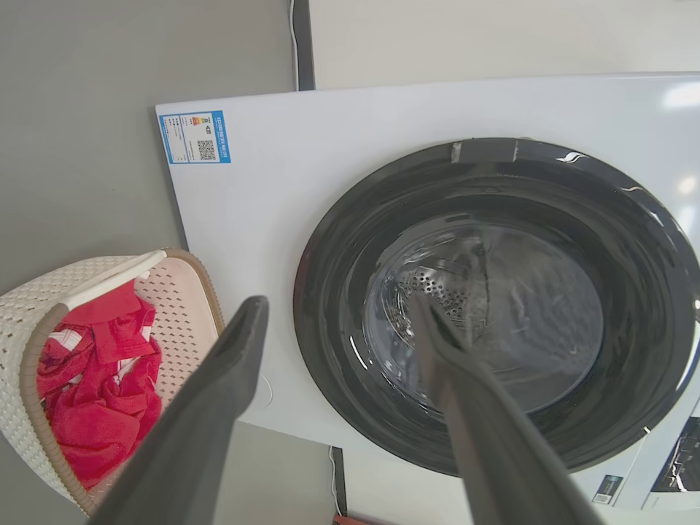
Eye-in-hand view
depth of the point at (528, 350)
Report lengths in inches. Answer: Estimated at 19.8 in.
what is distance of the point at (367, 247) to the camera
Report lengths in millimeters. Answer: 488 mm, roughly.
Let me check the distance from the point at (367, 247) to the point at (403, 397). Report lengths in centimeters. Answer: It comes to 25.5 cm.
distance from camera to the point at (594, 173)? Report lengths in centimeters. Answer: 38.4 cm or so.
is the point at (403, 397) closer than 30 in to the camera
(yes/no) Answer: Yes
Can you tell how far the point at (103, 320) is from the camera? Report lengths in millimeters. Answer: The depth is 400 mm.
